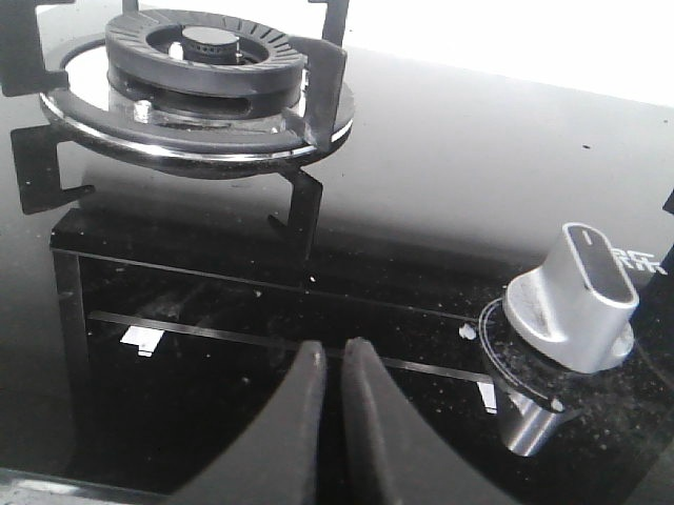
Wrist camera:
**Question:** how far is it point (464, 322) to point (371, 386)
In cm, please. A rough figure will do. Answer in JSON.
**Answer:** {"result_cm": 11}

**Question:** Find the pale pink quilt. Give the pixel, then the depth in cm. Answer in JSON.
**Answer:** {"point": null, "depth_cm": null}

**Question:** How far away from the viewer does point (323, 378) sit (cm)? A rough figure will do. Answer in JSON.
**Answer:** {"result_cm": 10}

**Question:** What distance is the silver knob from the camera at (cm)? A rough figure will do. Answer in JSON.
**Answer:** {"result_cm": 16}

